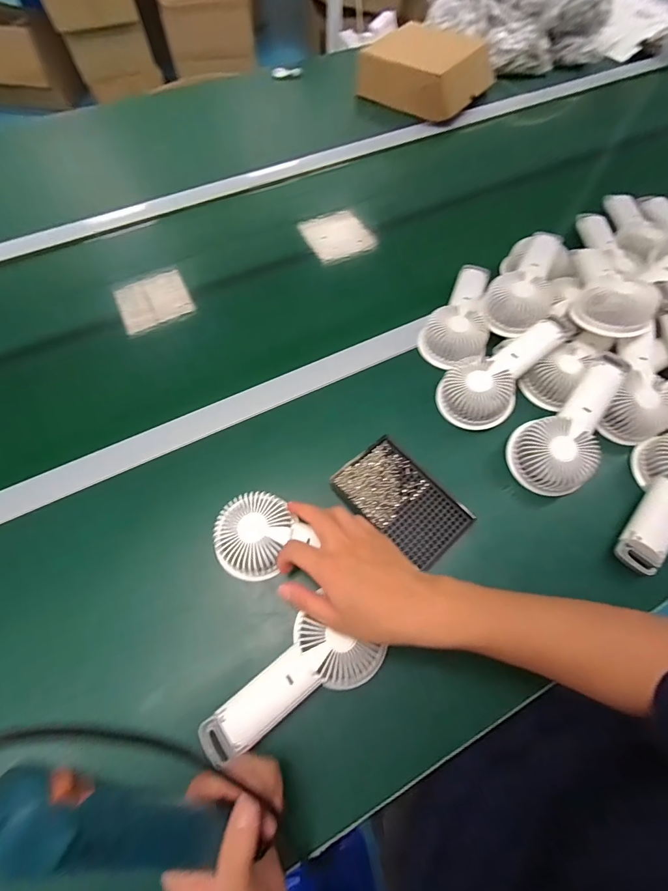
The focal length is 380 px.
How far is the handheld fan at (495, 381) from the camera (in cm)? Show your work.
Endpoints: (435, 404), (573, 331)
Real span ≈ 19.2 cm
Apparent span = √((573 - 435)² + (404 - 331)²) = 156 px
Depth = focal length × real span / apparent span = 380 × 19.2 / 156 = 46.8 cm
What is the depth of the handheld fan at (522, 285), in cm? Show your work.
Endpoints: (562, 243), (487, 326)
Real span ≈ 15.3 cm
Apparent span = √((562 - 487)² + (326 - 243)²) = 112 px
Depth = focal length × real span / apparent span = 380 × 15.3 / 112 = 51.9 cm
